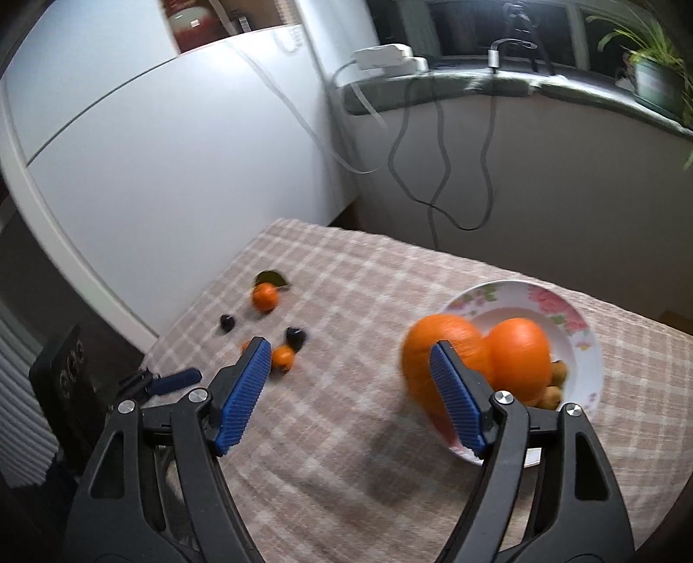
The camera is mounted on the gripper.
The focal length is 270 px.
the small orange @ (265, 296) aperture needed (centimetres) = 3.6
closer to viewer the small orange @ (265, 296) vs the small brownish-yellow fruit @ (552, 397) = small brownish-yellow fruit
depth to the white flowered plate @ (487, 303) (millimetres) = 234
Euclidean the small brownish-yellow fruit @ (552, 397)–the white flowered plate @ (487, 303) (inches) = 4.5
